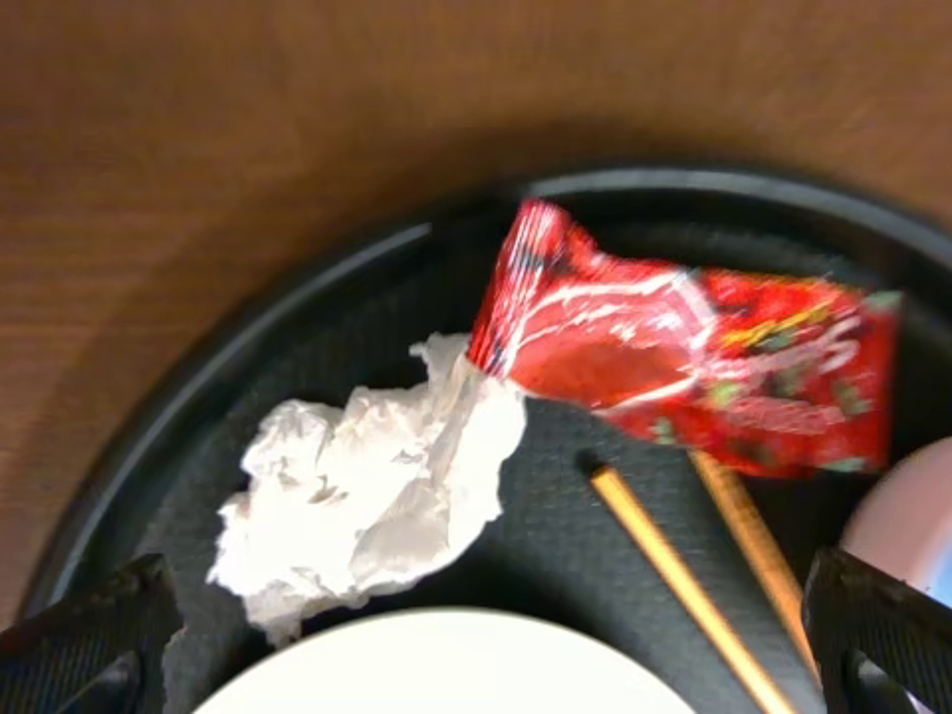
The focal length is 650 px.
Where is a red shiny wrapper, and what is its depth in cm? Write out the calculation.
Location: (730, 363)
Endpoints: (667, 442), (711, 271)
Span in the image = √((711 - 667)² + (442 - 271)²) = 177 px
Physical span ≈ 4.7 cm
Depth = focal length × physical span / span in the image = 650 × 4.7 / 177 = 17.3 cm
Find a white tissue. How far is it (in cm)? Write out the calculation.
Location: (365, 506)
Endpoints: (328, 407), (410, 585)
Span in the image = √((410 - 328)² + (585 - 407)²) = 196 px
Physical span ≈ 5.4 cm
Depth = focal length × physical span / span in the image = 650 × 5.4 / 196 = 17.9 cm
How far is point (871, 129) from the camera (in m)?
0.204
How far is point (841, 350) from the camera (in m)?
0.192
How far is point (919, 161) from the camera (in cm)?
20.6
